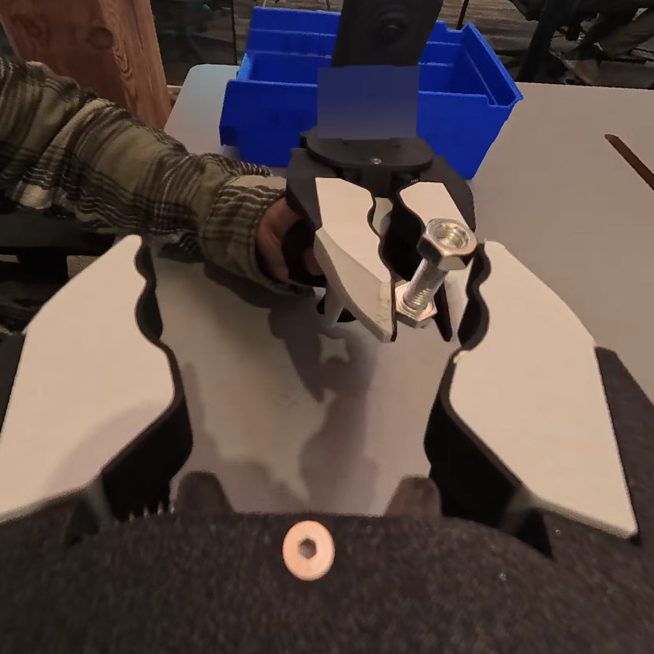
1. Less than 0.9 meters between the lens and the surface at (522, 70)?
no
2. Looking at this photo, what's the depth of the surface at (477, 431)? Answer in a sentence.
The distance between the lens and the surface at (477, 431) is 0.072 meters.
3. What distance is there between the surface at (522, 70) and the surface at (87, 8)? Answer in a sentence.
Taking depth into account, the surface at (522, 70) and the surface at (87, 8) are 1.132 meters apart.
4. Looking at this photo, what's the depth of the surface at (376, 4)? Answer in a sentence.
The photo places the surface at (376, 4) at a depth of 0.170 meters.
5. If I drew a straight line from the surface at (343, 52) to the surface at (523, 299), how long would it be? Answer in a sentence.
The 3D distance between the surface at (343, 52) and the surface at (523, 299) comes to 0.167 meters.
6. Estimate how far the surface at (477, 431) lies from the surface at (376, 4) in the physical scene. Answer in a sentence.
The real-world distance between the surface at (376, 4) and the surface at (477, 431) is approximately 0.191 meters.
